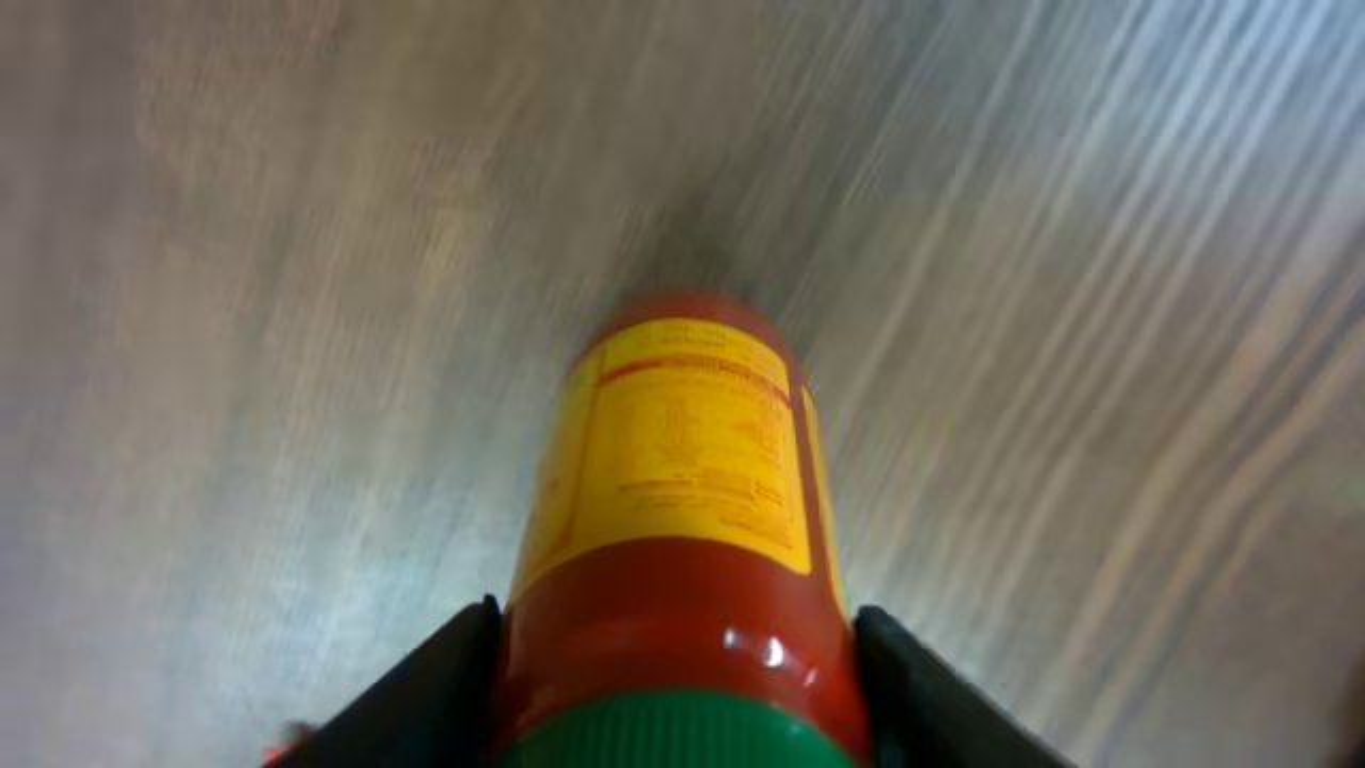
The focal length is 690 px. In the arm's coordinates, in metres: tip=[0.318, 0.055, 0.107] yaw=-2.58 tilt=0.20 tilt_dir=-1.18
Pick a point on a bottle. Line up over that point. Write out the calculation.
Bottle: at (683, 491)
Spot straight below the gripper: (663, 406)
Offset right in the image ≈ 0.001 m
Offset up in the image ≈ 0.023 m (as if seen from straight overhead; perspective puts the point's pixel below the landing spot)
Image right, in the arm's axes = (cos(yaw), sin(yaw)) = (cos(-2.58), sin(-2.58)) = (-0.846, -0.533)
Image up, in the arm's axes = (-sin(yaw), cos(yaw)) = (0.533, -0.846)
Move = offset right × image right + offset up × image up = 0.001 × (-0.846, -0.533) + 0.023 × (0.533, -0.846) = (0.011, -0.020) m
Target = tip + move = (0.318, 0.055) + (0.011, -0.020) = (0.329, 0.035) m
Length of the move = √(0.011² + (-0.020)²) = 0.023 m
Lined up to begin with (within 0.02 m)? 0.023 ≥ 0.02, so no
